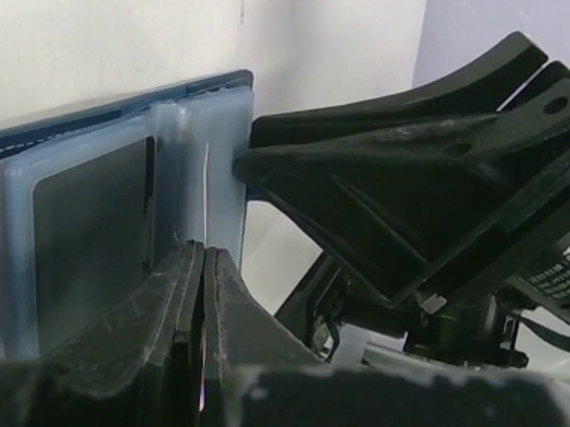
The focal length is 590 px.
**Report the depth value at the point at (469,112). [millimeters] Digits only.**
242

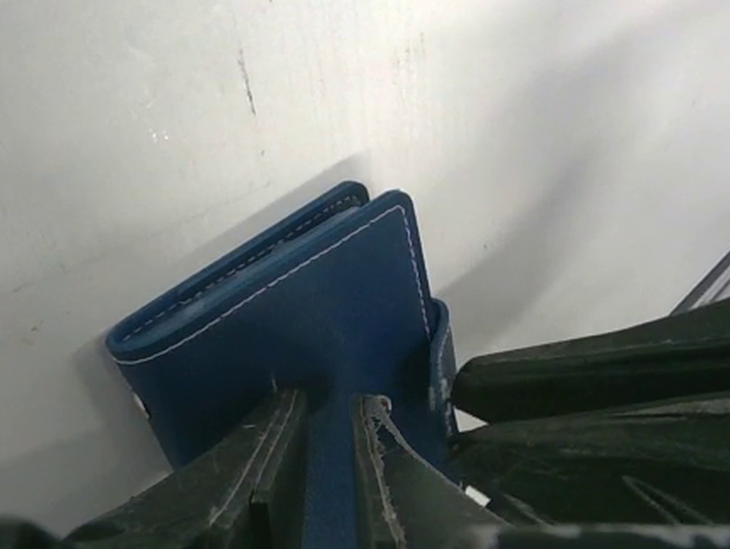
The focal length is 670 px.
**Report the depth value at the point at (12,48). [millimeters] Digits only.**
106

